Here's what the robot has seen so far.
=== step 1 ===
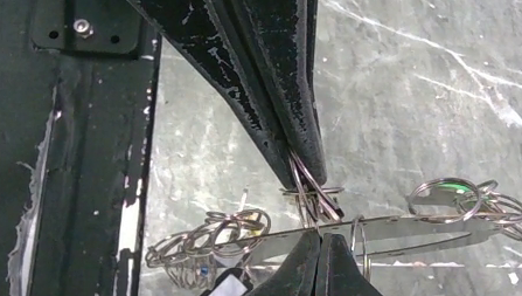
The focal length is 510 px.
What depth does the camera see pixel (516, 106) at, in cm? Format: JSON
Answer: {"result_cm": 36.5}
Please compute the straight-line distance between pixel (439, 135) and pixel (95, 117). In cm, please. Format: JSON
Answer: {"result_cm": 24.0}
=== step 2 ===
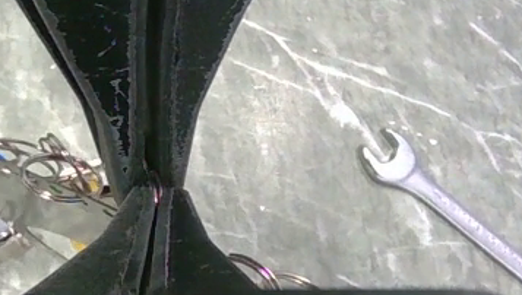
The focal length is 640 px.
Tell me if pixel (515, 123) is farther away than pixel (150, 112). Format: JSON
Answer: {"result": true}
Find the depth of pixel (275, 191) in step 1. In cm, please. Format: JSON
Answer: {"result_cm": 35.1}
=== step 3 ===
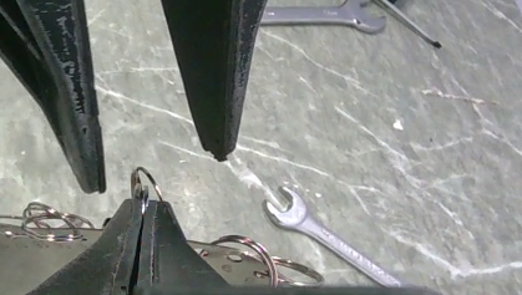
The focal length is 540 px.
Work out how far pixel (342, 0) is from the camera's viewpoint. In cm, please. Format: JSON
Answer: {"result_cm": 62.1}
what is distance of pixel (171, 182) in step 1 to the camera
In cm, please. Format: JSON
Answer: {"result_cm": 35.4}
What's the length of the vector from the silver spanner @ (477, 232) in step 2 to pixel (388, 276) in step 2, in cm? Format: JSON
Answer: {"result_cm": 6.9}
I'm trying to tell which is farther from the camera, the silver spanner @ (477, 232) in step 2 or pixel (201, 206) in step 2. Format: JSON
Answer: {"result": "silver spanner @ (477, 232) in step 2"}
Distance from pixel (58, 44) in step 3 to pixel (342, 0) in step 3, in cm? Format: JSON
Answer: {"result_cm": 54.1}
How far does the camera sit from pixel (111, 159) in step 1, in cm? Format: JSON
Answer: {"result_cm": 35.8}
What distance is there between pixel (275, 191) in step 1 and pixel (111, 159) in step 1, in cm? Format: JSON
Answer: {"result_cm": 11.1}
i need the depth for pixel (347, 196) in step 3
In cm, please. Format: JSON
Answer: {"result_cm": 48.2}
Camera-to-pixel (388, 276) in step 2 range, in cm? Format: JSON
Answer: {"result_cm": 37.9}
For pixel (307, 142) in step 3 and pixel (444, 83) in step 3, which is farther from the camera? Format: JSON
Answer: {"result": "pixel (444, 83) in step 3"}
